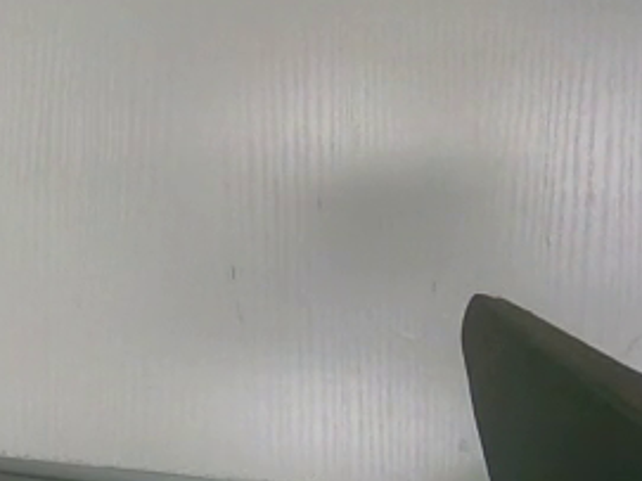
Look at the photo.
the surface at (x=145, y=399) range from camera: 401 mm.
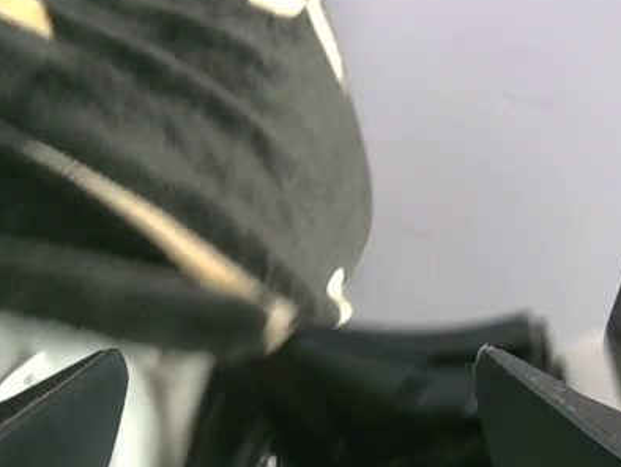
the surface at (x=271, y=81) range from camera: 333 mm.
